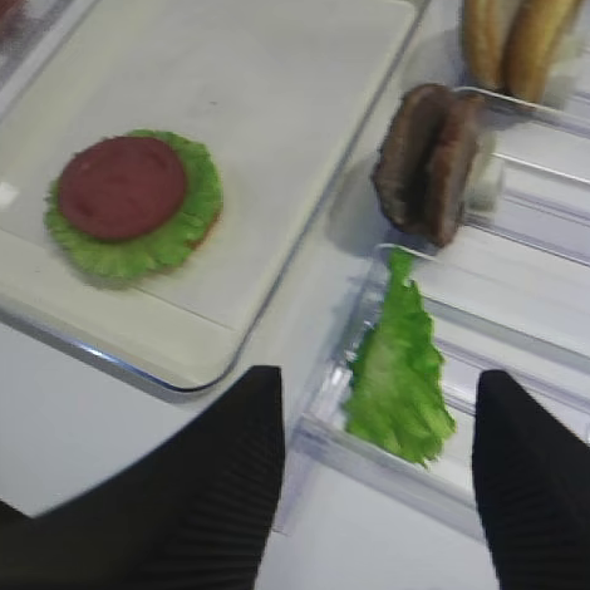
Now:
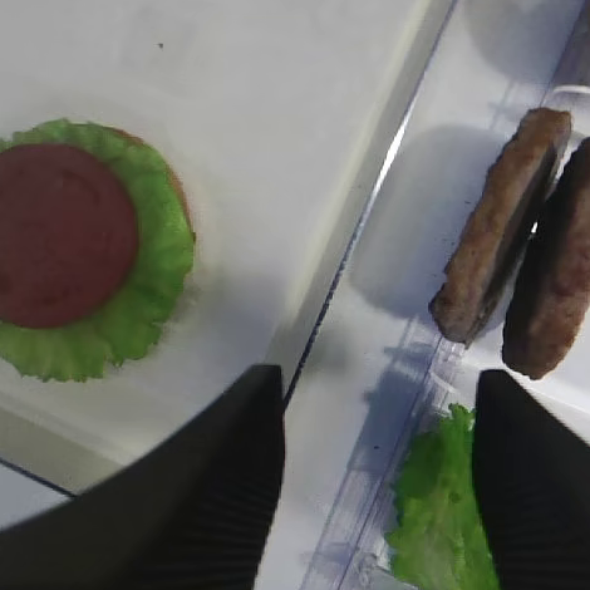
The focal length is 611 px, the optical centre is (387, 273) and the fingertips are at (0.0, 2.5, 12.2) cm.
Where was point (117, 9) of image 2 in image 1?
[189, 85]
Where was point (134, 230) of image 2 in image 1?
[184, 185]
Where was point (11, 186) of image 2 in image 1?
[108, 157]
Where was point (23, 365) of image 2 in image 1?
[89, 268]
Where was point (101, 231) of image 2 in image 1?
[163, 185]
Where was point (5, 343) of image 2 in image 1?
[80, 255]
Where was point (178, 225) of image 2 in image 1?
[213, 185]
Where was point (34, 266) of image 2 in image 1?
[114, 202]
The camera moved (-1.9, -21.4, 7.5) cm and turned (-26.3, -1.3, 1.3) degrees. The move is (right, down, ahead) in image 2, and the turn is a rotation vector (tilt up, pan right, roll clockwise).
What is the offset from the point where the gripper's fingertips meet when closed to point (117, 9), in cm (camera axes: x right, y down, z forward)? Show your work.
In image 1: (189, 85)
Lens distortion: small
Without the rotation = (189, 85) rotated by (26.3, 1.3, -1.3) degrees = (136, -294)
Parallax in y = -294 - 9 = -303 px
Pixels from centre = -294 - 273 = -567 px
Depth = (focal length * move down - pixels from centre * move ahead) / parallax = (611 * (-21.4) - (-567) * 7.5) / (-303) = (-13075.4 - (-4252.5)) / (-303) = -8822.9 / (-303) = 29.1 cm
Right of the camera ≈ -12.8 cm
Down from the camera ≈ -12.5 cm
From the fingertips = (right, down, depth) - fingertips = (-12.8, -12.5, 29.1) - (0.0, 2.5, 12.2) = (-12.8, -15.0, 16.9) cm
Between the fingers? no
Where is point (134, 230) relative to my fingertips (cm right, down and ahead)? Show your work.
In image 1: (184, 185)
Lens distortion: small
Without the rotation = (184, 185) rotated by (26.3, 1.3, -1.3) degrees = (155, -139)
Parallax in y = -139 - 230 = -369 px
Pixels from centre = -139 - 273 = -412 px
Depth = (focal length * move down - pixels from centre * move ahead) / parallax = (611 * (-21.4) - (-412) * 7.5) / (-369) = (-13075.4 - (-3090)) / (-369) = -9985.4 / (-369) = 27.1 cm
Right of the camera = (x - centre x) * depth / focal length = (134 - 387) * 27.1 / 611 = -11.2 cm
Down from the camera = (y - centre y) * depth / focal length = (230 - 273) * 27.1 / 611 = -1.9 cm
From the fingertips = (right, down, depth) - fingertips = (-11.2, -1.9, 27.1) - (0.0, 2.5, 12.2) = (-11.2, -4.4, 14.9) cm
Between the fingers? no
